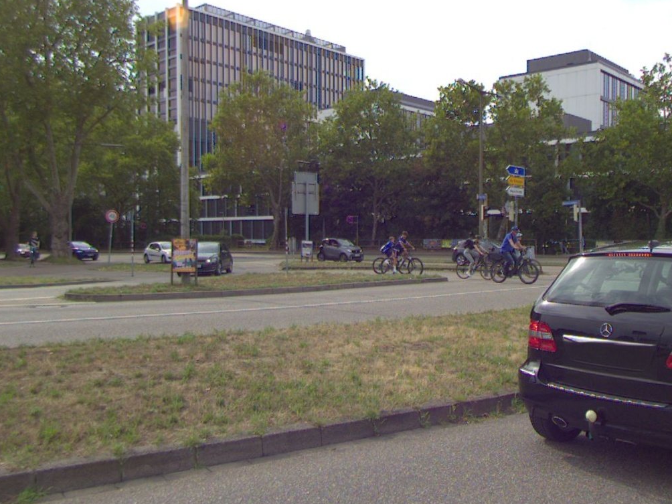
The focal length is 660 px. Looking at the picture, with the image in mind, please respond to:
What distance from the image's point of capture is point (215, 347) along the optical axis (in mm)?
7018

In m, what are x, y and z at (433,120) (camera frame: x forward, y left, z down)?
(49.65, -7.47, -9.62)

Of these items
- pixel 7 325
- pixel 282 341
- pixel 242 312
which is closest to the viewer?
pixel 282 341

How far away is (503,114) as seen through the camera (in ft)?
153

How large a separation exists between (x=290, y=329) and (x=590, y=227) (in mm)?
42774

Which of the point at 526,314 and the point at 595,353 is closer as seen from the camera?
the point at 595,353

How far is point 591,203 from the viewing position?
4574 centimetres

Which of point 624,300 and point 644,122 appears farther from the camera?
point 644,122

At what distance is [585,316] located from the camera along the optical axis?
14.7 feet

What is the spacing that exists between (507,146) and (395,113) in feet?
40.5

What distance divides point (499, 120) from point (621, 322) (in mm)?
44190

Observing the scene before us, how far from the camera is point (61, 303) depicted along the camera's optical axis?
522 inches

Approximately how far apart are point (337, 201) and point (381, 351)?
52706mm

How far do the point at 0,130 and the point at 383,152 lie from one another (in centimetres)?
2982

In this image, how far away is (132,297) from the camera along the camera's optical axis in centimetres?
1467

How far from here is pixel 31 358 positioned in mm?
6242

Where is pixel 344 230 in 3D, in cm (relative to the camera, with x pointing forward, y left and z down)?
(6051, -83, -189)

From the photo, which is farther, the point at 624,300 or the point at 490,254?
the point at 490,254

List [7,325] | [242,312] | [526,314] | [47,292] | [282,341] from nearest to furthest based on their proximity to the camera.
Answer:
1. [526,314]
2. [282,341]
3. [7,325]
4. [242,312]
5. [47,292]

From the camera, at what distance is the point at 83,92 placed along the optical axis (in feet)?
154

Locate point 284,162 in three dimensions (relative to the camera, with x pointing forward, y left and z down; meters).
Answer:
(62.63, 4.73, -8.10)

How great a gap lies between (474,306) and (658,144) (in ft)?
116

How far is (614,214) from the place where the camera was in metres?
44.6
